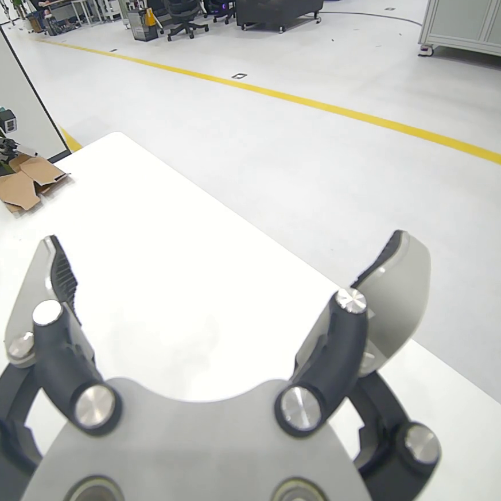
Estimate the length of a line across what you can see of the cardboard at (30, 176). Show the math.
True span ≈ 14.0 cm
Opposite edges: (3, 201), (48, 161)
Apparent span = √((48 - 3)² + (201 - 161)²) = 60 px
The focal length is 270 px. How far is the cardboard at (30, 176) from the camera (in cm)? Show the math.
Depth = focal length · true span / apparent span = 270 · 14.0 / 60 = 63.0 cm
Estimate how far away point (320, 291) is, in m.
0.37
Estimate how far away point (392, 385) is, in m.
0.28
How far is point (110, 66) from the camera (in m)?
3.02
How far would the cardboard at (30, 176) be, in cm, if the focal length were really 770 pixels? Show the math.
Depth = focal length · true span / apparent span = 770 · 14.0 / 60 = 179.7 cm
